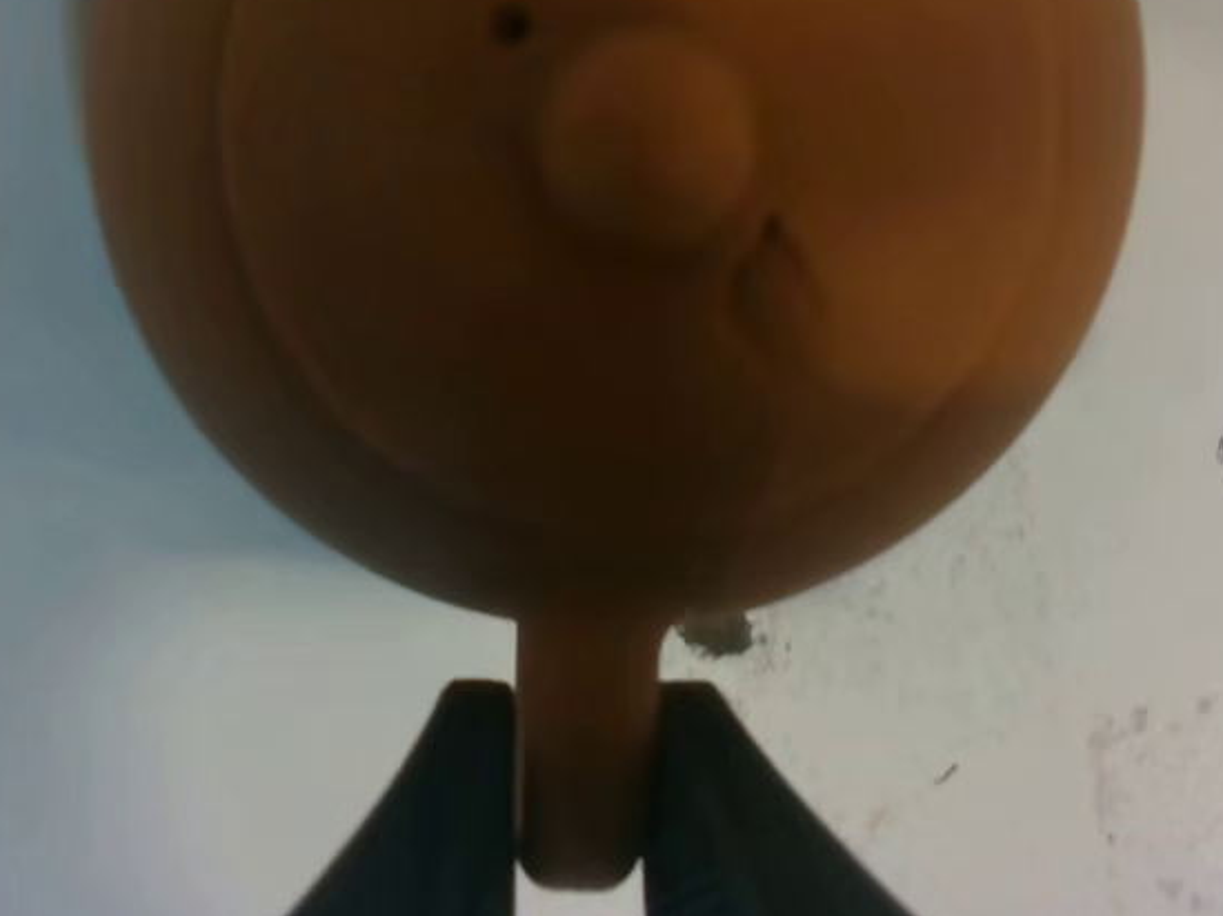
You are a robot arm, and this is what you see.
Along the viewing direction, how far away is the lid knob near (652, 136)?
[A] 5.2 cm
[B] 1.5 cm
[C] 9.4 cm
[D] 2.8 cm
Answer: C
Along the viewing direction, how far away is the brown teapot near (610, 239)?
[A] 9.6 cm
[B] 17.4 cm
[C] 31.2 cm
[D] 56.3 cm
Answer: A
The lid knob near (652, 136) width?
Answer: 1.5 cm.
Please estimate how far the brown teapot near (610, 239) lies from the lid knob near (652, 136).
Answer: 0.8 cm.
